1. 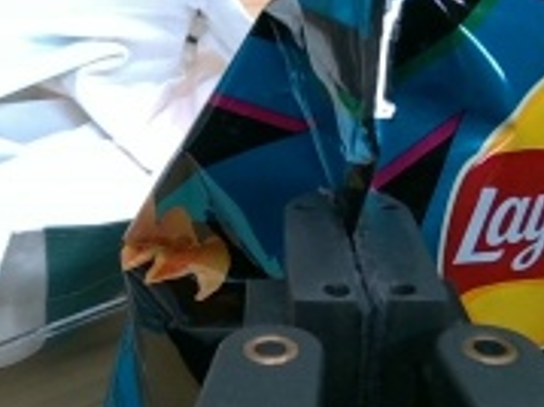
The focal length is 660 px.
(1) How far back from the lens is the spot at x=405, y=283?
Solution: 0.085 m
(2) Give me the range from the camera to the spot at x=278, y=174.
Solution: 0.138 m
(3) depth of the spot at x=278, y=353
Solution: 0.073 m
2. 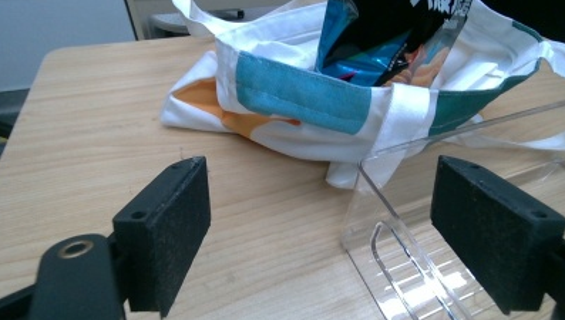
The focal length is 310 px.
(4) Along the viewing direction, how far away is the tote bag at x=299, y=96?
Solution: 0.197 m
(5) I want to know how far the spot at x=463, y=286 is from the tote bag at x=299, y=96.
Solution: 0.166 m
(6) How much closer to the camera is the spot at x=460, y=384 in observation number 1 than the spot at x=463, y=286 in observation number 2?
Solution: 0.134 m
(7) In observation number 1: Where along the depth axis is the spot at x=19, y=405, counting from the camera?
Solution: 0.299 m
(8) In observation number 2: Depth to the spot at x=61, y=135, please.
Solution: 0.300 m
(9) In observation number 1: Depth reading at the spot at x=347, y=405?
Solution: 0.084 m
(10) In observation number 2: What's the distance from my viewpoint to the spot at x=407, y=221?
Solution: 0.239 m
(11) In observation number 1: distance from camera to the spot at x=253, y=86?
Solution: 0.140 m
